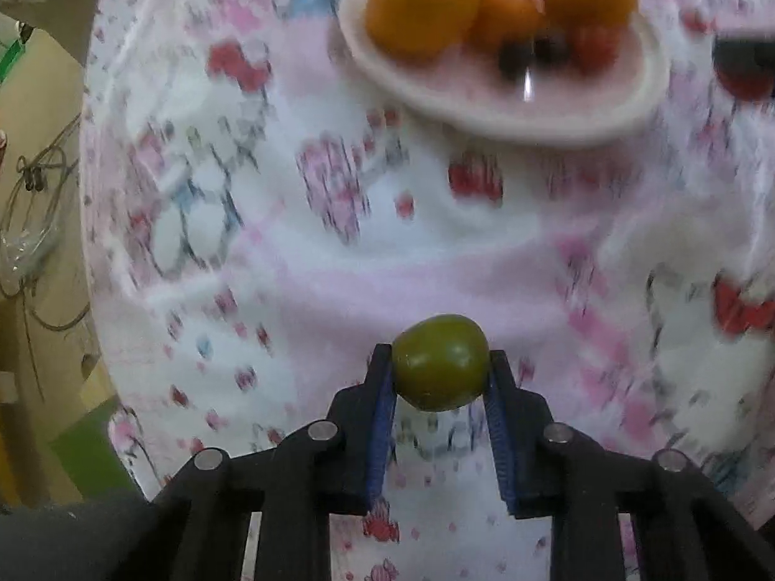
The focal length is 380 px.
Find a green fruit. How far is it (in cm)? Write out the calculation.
Location: (441, 359)
Opposite edges: (437, 316), (445, 410)
Apparent size = sqrt((445 - 437)^2 + (410 - 316)^2) = 94 px
Physical size: about 2.9 cm
Depth = focal length * physical size / apparent size = 380 * 2.9 / 94 = 11.7 cm
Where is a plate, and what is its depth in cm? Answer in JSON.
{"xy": [555, 109], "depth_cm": 18.7}
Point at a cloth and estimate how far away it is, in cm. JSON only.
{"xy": [703, 283], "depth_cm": 16.6}
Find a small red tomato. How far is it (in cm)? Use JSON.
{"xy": [593, 45], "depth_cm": 18.0}
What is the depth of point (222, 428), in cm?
13.6
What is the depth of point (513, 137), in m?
0.161
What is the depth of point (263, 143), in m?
0.168
